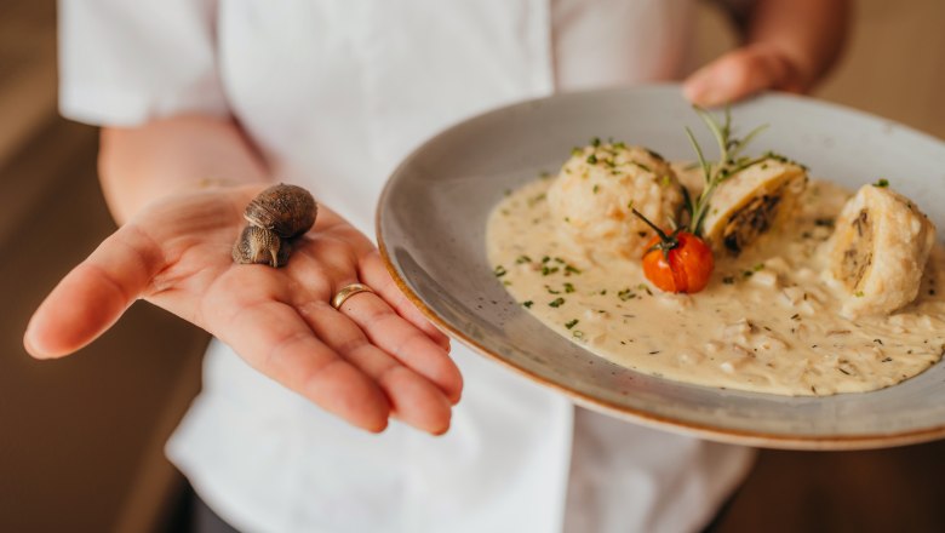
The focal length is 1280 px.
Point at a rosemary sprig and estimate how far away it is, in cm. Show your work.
Location: (719, 167)
Edges: (693, 231), (731, 113)
Size in pixels = √((731 - 693)² + (231 - 113)²) = 124 px
True size ≈ 5.6 cm
Depth = focal length × true size / size in pixels = 1280 × 5.6 / 124 = 57.8 cm
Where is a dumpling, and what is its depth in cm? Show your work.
Location: (613, 198)
Edges: (549, 207), (680, 188)
Size in pixels = √((680 - 549)² + (207 - 188)²) = 132 px
True size ≈ 5.6 cm
Depth = focal length × true size / size in pixels = 1280 × 5.6 / 132 = 54.3 cm
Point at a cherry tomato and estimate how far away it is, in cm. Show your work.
Location: (679, 264)
Edges: (643, 264), (714, 264)
Size in pixels = 714 - 643 = 71 px
True size ≈ 2.8 cm
Depth = focal length × true size / size in pixels = 1280 × 2.8 / 71 = 50.5 cm
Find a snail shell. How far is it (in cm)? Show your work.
Location: (282, 210)
Edges: (246, 210), (318, 210)
Size in pixels = 318 - 246 = 72 px
True size ≈ 2.7 cm
Depth = focal length × true size / size in pixels = 1280 × 2.7 / 72 = 48.0 cm
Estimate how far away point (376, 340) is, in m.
0.45
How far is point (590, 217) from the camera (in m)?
0.54
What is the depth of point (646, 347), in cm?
48.4
